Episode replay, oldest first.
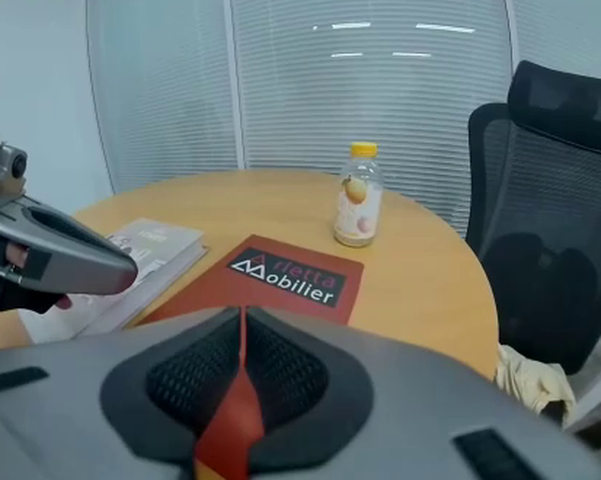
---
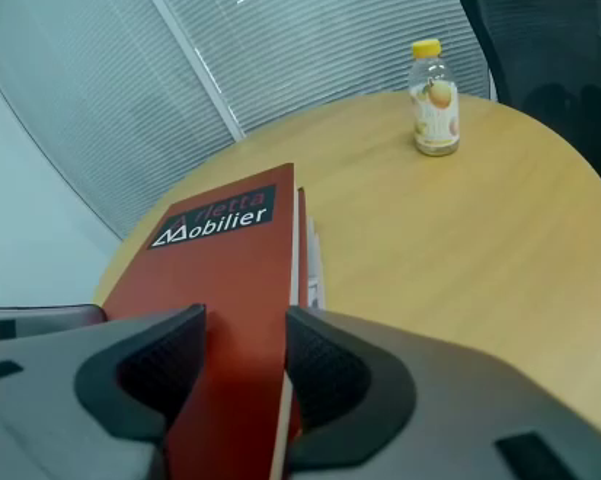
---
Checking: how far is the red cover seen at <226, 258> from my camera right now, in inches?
5.2 inches
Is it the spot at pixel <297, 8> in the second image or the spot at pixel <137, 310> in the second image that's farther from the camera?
The spot at pixel <297, 8> in the second image
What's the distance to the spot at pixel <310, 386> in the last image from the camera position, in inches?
3.5 inches
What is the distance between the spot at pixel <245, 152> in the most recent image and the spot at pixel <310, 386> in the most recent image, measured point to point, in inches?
25.0 inches
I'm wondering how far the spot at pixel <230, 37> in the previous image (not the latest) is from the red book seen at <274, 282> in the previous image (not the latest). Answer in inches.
36.7 inches
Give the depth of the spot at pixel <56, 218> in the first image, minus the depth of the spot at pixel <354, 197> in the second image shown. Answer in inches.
-8.6 inches
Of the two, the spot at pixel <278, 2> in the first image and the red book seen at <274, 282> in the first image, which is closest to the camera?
The red book seen at <274, 282> in the first image
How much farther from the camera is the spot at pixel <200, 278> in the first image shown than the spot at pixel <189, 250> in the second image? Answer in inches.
3.9 inches
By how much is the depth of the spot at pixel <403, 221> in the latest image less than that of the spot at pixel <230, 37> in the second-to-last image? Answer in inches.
13.0 inches
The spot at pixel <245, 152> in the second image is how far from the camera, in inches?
24.0 inches
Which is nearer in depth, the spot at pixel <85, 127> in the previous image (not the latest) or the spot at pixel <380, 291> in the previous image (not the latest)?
The spot at pixel <380, 291> in the previous image (not the latest)
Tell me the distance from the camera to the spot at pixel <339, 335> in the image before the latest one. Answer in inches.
3.6 inches
